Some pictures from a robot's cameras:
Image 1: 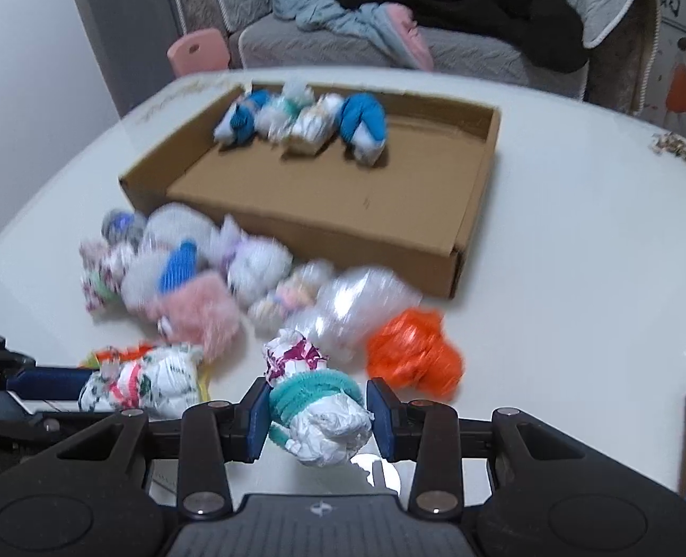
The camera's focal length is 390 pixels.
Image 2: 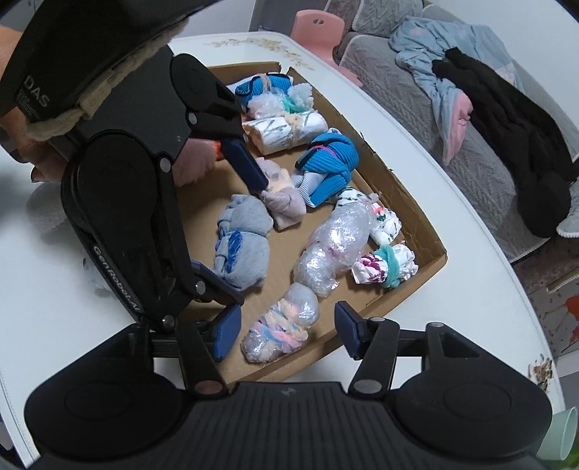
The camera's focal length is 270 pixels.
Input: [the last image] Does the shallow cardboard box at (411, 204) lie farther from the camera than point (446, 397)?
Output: Yes.
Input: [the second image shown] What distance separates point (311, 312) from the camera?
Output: 0.161 m.
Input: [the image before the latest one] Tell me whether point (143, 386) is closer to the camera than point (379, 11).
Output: Yes.
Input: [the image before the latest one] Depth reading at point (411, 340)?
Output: 0.209 m.
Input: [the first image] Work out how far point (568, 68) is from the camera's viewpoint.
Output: 0.852 m.
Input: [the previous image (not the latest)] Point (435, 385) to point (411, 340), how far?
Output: 0.028 m.
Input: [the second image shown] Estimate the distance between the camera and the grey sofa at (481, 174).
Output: 0.751 m.
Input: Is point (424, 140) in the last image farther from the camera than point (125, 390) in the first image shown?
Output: Yes.
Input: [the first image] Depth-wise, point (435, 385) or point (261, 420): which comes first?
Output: Point (261, 420).
